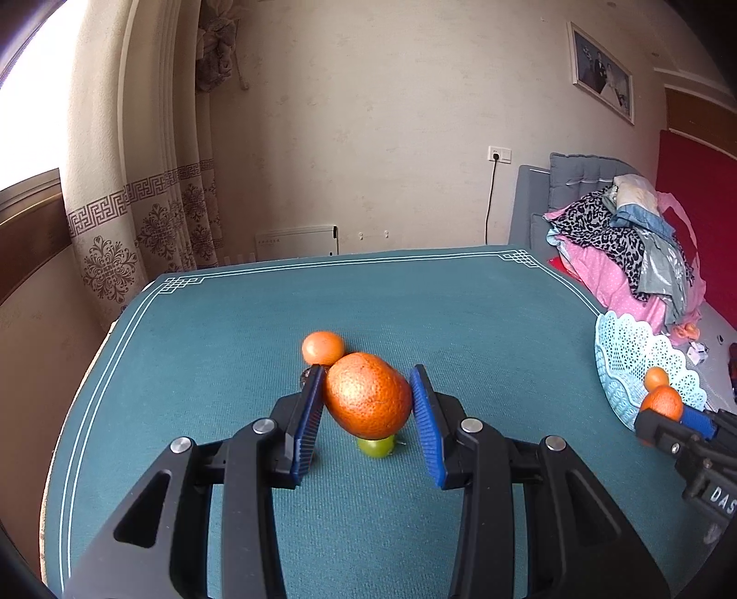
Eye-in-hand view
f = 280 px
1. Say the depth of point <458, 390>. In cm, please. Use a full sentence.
The camera sees point <458, 390> at a depth of 26.0 cm.
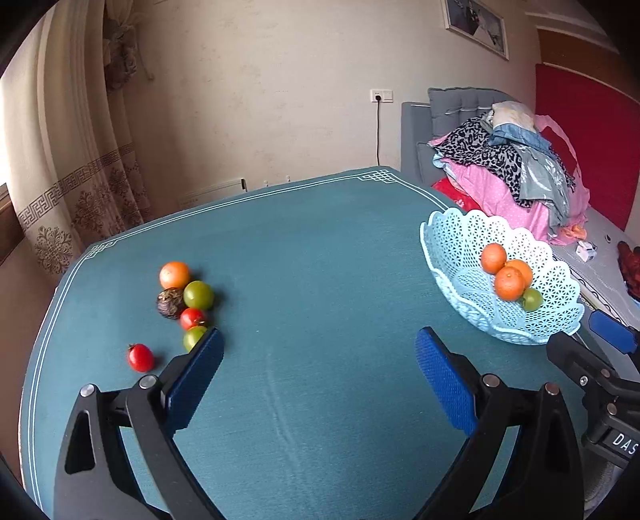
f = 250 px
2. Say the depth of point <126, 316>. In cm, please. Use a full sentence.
The camera sees point <126, 316> at a depth of 23.9 cm.
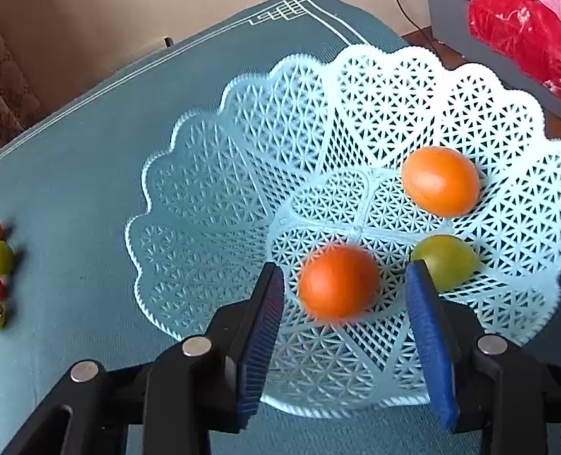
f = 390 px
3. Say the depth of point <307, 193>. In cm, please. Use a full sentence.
The camera sees point <307, 193> at a depth of 23.9 cm.
